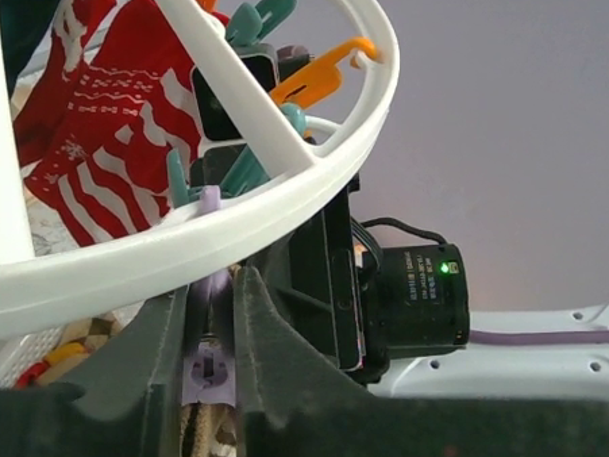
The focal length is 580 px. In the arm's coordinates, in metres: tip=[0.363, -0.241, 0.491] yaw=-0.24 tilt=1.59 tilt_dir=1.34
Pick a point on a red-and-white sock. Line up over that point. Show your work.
Red-and-white sock: at (112, 141)
Going straight down, the gripper lands at: (212, 275)
Offset right in the picture ≈ -0.014 m
Offset up in the picture ≈ 0.137 m
Picture right, in the arm's axes = (cos(yaw), sin(yaw)) = (cos(-0.24), sin(-0.24)) = (0.971, -0.238)
Picture up, in the arm's axes = (-sin(yaw), cos(yaw)) = (0.238, 0.971)
Move = offset right × picture right + offset up × picture up = -0.014 × (0.971, -0.238) + 0.137 × (0.238, 0.971) = (0.019, 0.136) m
Target = tip + move = (0.363, -0.241) + (0.019, 0.136) = (0.382, -0.105) m
Distance to move = √(0.019² + 0.136²) = 0.137 m
Lined up before moving (within 0.02 m)? 0.137 ≥ 0.02, so no
